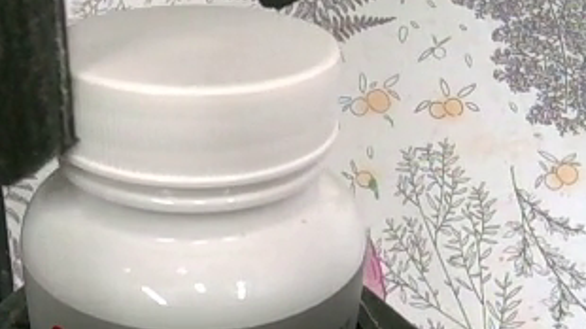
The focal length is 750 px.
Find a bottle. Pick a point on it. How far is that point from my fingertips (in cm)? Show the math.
Where the fingertips would meet: pixel (197, 289), depth ≈ 14.9 cm
Bottle: pixel (193, 241), depth ≈ 9.2 cm
Forward = object depth - fingertip depth = 9.2 - 14.9 = -5.7 cm
Right of the fingertips ≈ 0.0 cm
Down from the fingertips ≈ -1.3 cm
Straight-line distance = sqrt(forward^2 + right^2 + down^2) = sqrt((-5.7)^2 + 0.0^2 + (-1.3)^2) = 5.8 cm
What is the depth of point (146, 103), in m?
0.086
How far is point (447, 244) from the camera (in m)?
0.342
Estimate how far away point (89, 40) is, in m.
0.099
